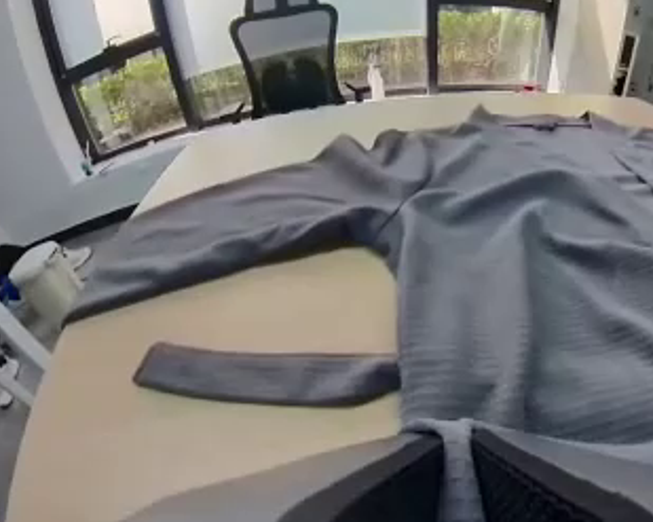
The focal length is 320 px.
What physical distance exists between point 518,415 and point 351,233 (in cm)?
17.1

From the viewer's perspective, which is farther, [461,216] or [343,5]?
[343,5]

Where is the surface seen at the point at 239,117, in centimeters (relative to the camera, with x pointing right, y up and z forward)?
(-41.0, 62.8, 144.6)

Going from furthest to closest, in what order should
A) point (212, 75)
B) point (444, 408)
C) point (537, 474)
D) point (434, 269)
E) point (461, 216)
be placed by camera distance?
point (212, 75), point (461, 216), point (434, 269), point (444, 408), point (537, 474)

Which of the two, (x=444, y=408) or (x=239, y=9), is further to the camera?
(x=239, y=9)

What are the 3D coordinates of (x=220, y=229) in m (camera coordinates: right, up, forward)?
(-0.093, 0.027, 0.296)

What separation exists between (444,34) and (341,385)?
2.51 metres

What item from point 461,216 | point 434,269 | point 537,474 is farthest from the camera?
point 461,216

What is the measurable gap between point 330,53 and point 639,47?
1.78m

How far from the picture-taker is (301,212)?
0.918 feet

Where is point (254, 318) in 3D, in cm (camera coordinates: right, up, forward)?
(-4.6, -3.6, 21.3)

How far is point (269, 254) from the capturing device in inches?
9.93

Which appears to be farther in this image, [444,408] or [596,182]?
[596,182]

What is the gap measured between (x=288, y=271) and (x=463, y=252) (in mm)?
124

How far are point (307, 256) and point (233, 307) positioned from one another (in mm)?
63

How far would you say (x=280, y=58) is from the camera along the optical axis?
1.56 meters

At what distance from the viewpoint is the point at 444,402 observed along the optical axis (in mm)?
125

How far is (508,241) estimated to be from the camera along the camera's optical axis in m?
0.20

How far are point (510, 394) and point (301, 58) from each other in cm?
182.1

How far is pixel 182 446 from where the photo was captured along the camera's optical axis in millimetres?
157

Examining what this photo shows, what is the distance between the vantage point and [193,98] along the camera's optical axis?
7.288 ft

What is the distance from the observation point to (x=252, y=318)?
0.701 ft

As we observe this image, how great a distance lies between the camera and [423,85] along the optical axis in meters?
2.12
